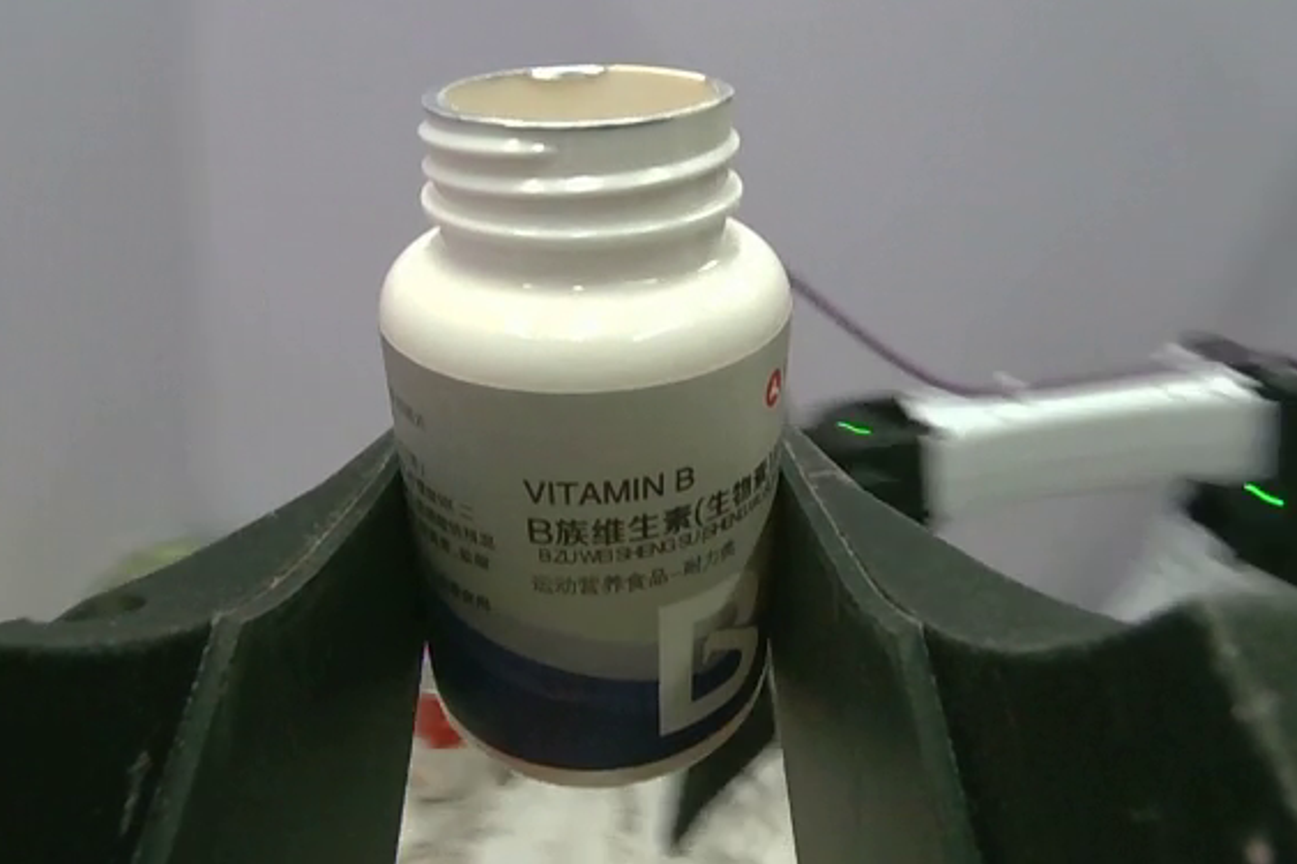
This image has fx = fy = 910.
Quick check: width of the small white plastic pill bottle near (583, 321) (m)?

~0.045 metres

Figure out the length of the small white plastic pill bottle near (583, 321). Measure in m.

~0.091 metres

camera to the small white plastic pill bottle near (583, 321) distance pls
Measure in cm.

~9.1 centimetres

